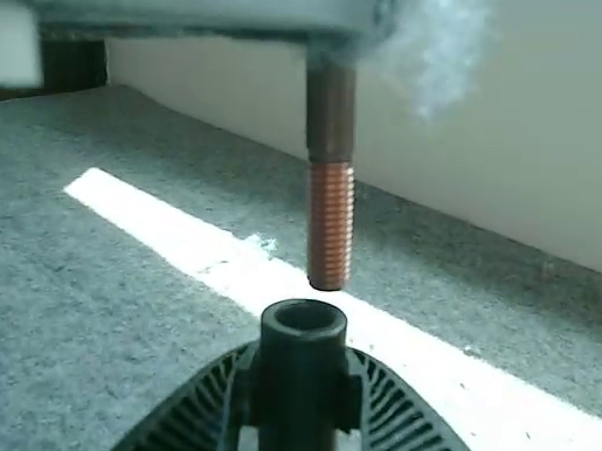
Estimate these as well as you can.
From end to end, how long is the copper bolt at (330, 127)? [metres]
Approx. 0.047 meters
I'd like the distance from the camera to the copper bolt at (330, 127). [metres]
Approx. 0.106 meters
